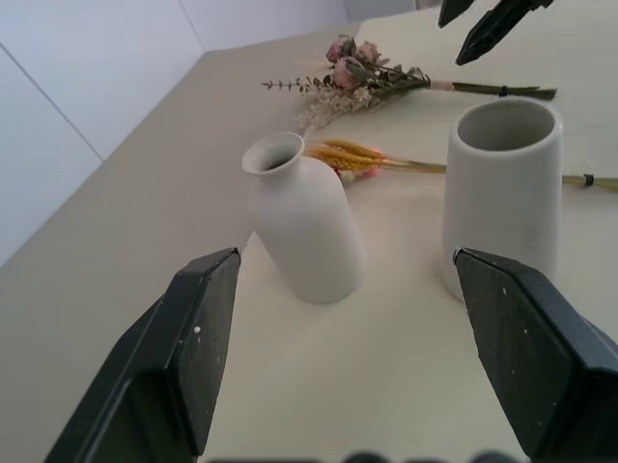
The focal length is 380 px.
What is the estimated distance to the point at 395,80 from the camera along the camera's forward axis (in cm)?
48.7

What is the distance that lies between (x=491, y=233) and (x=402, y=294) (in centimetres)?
10.8

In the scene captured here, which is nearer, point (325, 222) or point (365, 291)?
point (325, 222)

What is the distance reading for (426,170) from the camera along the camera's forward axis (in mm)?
396

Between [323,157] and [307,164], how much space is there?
15.0 cm

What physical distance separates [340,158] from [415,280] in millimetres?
158

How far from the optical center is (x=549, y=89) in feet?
1.401

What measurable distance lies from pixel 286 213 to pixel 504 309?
0.197 m

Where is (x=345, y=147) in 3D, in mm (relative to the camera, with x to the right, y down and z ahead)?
(38, -95, 417)

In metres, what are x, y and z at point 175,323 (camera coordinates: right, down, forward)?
(-0.023, 0.016, 0.066)

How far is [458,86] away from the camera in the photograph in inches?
18.43

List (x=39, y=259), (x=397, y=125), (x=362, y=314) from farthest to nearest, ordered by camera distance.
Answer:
(x=39, y=259) > (x=397, y=125) > (x=362, y=314)

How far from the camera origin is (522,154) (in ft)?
0.626

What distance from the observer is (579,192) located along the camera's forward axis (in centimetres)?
32.6

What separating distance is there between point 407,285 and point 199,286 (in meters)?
0.271

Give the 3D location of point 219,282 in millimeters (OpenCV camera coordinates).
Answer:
(-20, 11, 84)

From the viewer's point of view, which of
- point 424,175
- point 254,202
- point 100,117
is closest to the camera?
point 254,202

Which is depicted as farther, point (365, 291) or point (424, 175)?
point (424, 175)

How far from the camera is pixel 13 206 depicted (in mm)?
570

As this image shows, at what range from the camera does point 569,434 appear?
6.3 cm

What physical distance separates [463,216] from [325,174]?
98mm

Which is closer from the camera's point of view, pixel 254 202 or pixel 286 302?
pixel 254 202

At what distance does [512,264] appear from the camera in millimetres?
81
